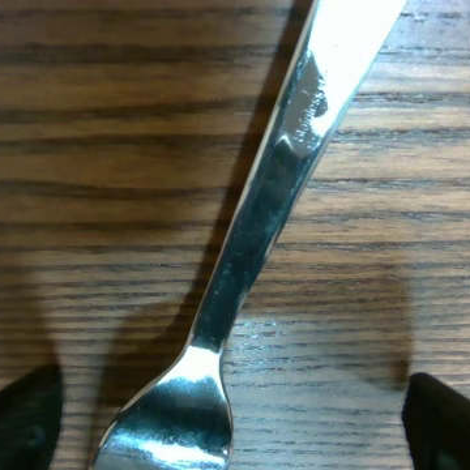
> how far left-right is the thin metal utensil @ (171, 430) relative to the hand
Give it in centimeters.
1.1 to the left
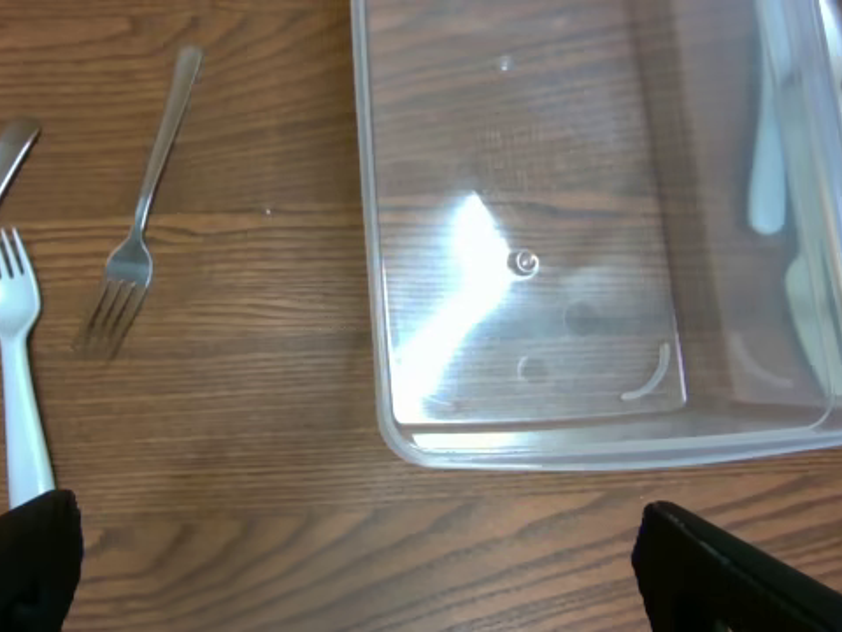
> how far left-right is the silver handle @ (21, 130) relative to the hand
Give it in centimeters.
18.6 to the left
